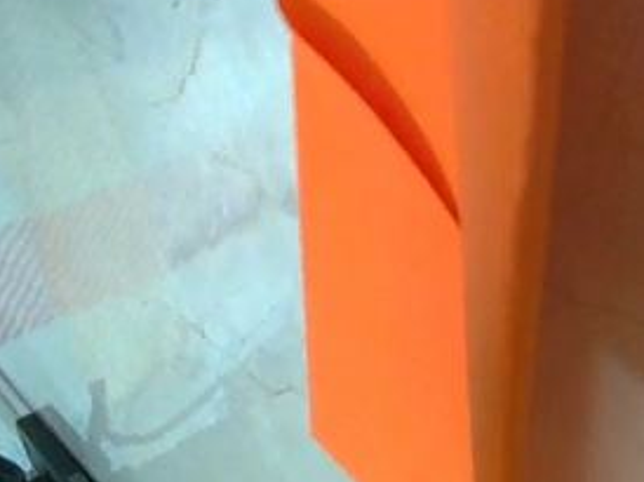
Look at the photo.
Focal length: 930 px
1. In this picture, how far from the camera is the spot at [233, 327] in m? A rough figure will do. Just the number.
0.21
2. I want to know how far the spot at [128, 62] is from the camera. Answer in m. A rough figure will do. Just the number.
0.20
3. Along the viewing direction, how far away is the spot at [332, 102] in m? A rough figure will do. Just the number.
0.13
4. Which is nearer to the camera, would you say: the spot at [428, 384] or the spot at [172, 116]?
spot at [428, 384]
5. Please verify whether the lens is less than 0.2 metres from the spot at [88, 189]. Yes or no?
no
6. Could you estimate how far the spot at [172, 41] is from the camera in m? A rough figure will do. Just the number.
0.17
